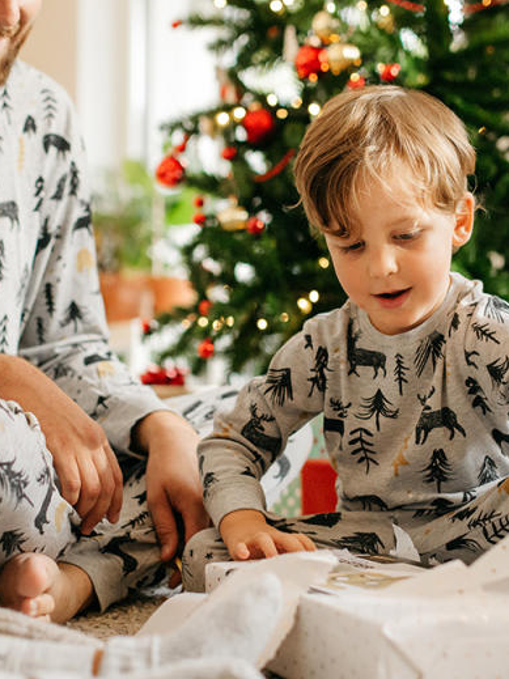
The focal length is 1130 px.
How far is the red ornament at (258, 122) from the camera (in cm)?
218.4
